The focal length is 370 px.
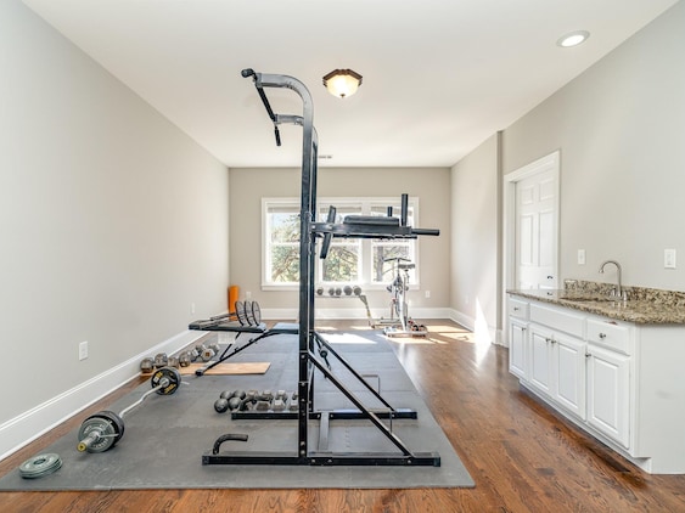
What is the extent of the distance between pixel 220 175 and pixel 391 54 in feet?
13.5

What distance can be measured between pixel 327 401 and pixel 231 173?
4.96 metres

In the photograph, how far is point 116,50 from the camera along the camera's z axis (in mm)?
2802

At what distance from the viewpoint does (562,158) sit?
3.42 metres

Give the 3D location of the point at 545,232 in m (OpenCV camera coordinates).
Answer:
(2.12, -0.25, 3.83)

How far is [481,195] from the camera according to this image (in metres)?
5.22

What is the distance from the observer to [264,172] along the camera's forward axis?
6.64 metres

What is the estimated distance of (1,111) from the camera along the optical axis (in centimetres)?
212

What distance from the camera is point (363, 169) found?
6632 millimetres

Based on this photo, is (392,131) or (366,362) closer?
(366,362)

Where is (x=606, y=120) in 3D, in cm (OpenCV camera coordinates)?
(205, -105, 285)

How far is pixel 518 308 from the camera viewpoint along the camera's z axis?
315cm

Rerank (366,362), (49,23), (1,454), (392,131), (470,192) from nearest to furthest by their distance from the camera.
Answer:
(1,454), (49,23), (366,362), (392,131), (470,192)

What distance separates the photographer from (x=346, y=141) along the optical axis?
16.7ft

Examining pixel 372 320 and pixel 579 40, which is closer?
pixel 579 40

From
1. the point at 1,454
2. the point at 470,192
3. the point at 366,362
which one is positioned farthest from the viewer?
the point at 470,192

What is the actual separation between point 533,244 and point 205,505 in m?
3.84

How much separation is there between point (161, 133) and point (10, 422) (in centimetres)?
298

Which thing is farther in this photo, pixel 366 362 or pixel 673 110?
pixel 366 362

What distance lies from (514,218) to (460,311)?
2112mm

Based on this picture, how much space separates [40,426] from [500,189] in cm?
498

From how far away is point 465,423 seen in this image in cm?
254

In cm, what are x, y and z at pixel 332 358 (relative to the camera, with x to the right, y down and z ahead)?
(-11, 114, 412)
